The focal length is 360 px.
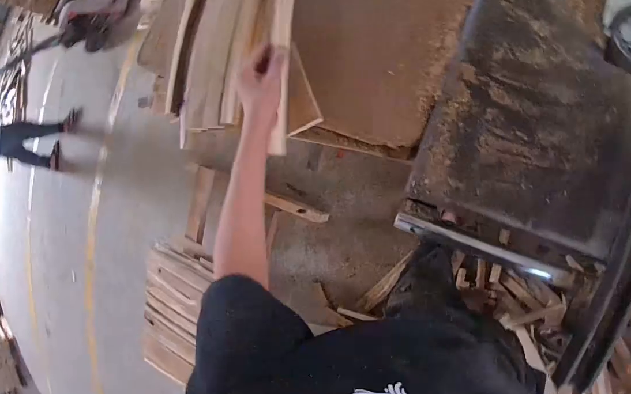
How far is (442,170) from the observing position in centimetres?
56.9

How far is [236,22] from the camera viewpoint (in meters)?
0.61

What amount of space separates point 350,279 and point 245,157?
1.14 m

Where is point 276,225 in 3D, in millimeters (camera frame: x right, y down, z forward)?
(-186, 132, 1666)

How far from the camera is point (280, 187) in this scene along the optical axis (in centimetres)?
152.9

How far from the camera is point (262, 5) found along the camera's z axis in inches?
24.36

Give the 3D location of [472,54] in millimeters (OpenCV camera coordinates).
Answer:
(261, -253, 536)

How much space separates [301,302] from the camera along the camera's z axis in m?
1.49

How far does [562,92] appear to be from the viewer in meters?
0.48

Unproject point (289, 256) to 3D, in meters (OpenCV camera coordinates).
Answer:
(-0.123, 0.266, 1.598)

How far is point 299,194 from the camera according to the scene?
5.021 ft

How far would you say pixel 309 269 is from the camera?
5.091ft

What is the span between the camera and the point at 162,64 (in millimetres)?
780

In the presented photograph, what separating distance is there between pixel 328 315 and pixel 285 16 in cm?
118.9
